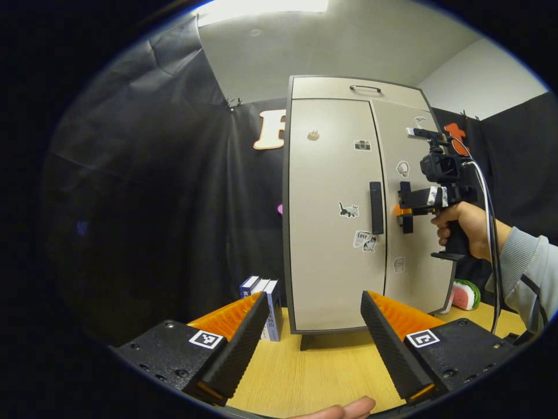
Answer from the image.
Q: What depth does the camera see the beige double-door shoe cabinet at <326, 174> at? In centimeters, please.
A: 44.8 centimeters
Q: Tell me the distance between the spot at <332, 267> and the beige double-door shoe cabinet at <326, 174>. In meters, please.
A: 0.267 meters
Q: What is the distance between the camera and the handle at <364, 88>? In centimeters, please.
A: 46.2 centimeters
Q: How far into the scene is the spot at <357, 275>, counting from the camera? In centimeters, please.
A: 41.7 centimeters
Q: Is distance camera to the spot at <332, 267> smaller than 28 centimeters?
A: no
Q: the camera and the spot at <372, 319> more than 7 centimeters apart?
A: yes
